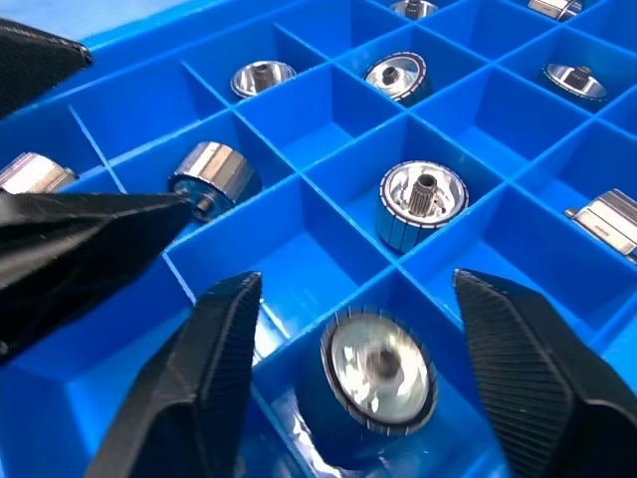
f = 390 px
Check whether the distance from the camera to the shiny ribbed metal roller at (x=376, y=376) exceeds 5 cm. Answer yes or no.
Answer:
Yes
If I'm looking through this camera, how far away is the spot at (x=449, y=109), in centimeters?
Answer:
18.5 cm.
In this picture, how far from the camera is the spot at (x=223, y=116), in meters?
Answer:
Its depth is about 0.171 m.
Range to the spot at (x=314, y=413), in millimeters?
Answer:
106 mm, roughly.
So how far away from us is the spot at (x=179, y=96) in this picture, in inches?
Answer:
The spot at (x=179, y=96) sits about 7.8 in away.
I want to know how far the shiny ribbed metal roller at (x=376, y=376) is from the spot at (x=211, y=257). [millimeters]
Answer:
That's roughly 75 mm.
